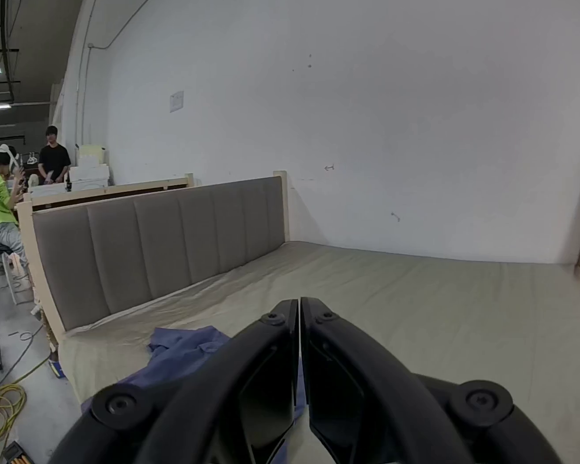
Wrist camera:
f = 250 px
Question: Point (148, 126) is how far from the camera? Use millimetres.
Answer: 2208 millimetres

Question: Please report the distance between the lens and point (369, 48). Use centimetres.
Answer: 91.6 centimetres

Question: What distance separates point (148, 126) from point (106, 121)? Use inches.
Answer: 75.0 inches

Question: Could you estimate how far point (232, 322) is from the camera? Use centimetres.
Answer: 67.9 centimetres

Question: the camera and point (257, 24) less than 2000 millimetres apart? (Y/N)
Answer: Y

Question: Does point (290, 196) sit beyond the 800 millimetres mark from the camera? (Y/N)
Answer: Y

